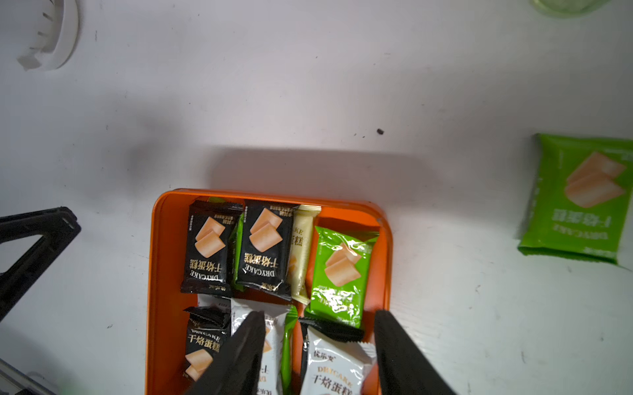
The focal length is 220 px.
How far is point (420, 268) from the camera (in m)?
0.18
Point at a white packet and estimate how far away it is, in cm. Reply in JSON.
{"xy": [341, 362], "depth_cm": 16.2}
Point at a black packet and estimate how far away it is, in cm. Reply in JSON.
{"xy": [212, 217], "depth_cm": 19.0}
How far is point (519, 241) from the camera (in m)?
0.16
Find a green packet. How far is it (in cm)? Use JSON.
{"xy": [344, 254], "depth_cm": 17.9}
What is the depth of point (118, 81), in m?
0.26
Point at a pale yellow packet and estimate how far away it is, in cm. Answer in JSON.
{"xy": [306, 211], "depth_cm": 18.9}
